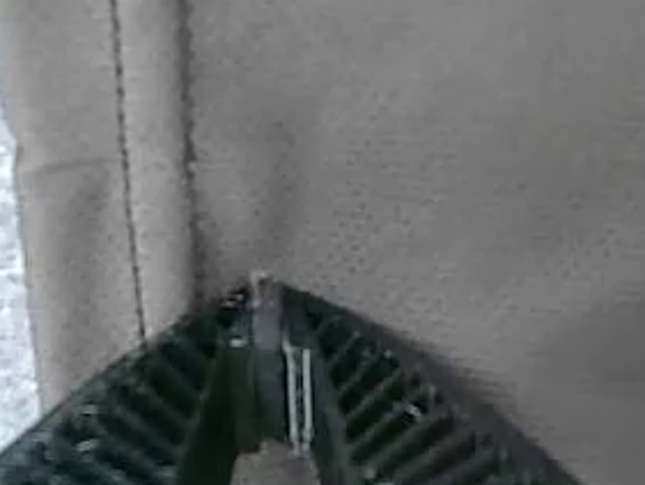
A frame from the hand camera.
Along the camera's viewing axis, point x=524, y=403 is 0.12m out.
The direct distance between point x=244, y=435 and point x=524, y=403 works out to 0.03m.
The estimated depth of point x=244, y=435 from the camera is 0.11m.
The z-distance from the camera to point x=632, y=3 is 0.10m.
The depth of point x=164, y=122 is 0.11m.
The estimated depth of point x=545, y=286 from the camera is 0.11m.
